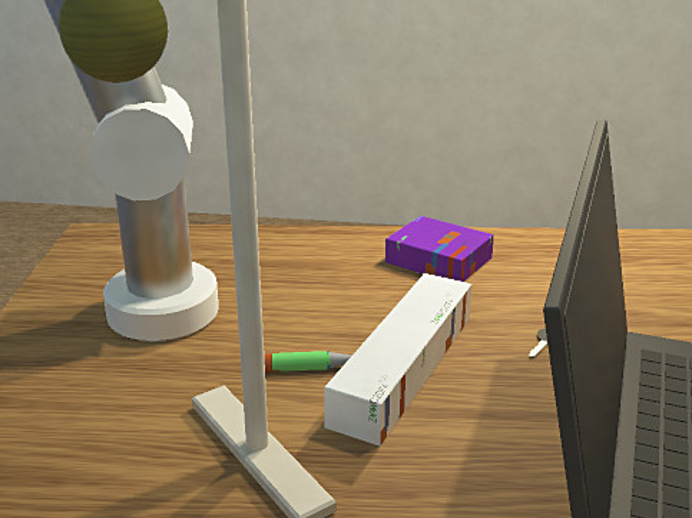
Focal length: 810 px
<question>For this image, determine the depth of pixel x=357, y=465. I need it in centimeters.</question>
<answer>59.9 cm</answer>
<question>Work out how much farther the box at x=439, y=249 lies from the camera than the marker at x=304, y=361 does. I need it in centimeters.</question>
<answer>15.3 cm</answer>
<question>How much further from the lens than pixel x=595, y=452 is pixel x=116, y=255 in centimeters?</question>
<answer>41.2 cm</answer>
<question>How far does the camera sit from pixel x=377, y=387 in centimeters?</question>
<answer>61.9 cm</answer>
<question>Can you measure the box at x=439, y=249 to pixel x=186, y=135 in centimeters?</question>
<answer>30.0 cm</answer>
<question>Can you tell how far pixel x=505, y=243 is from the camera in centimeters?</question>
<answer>92.9 cm</answer>
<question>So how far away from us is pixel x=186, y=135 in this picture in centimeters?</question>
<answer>68.7 cm</answer>
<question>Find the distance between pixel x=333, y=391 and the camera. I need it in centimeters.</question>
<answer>61.6 cm</answer>
